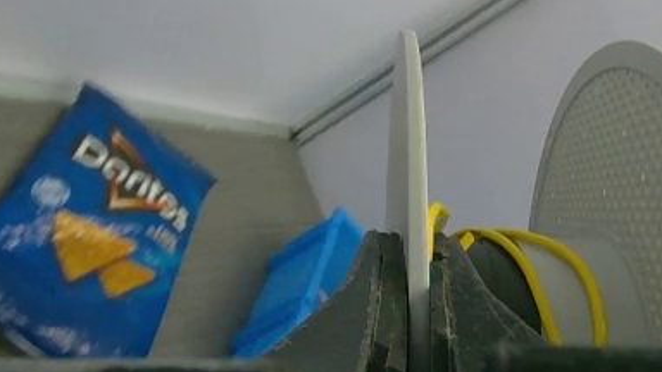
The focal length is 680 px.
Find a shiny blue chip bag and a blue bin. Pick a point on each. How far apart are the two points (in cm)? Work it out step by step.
Shiny blue chip bag: pixel (71, 266), depth ≈ 57.9 cm
Blue bin: pixel (312, 266), depth ≈ 74.2 cm
Gap in the image plane ≈ 18.2 cm
Depth gap = 74.2 - 57.9 = 16.3 cm
Distance = √(gap in the image plane² + depth gap²) = √(18.2² + 16.3²) = 24.4 cm
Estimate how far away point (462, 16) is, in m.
0.961
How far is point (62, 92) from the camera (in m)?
0.705
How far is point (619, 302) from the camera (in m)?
0.196
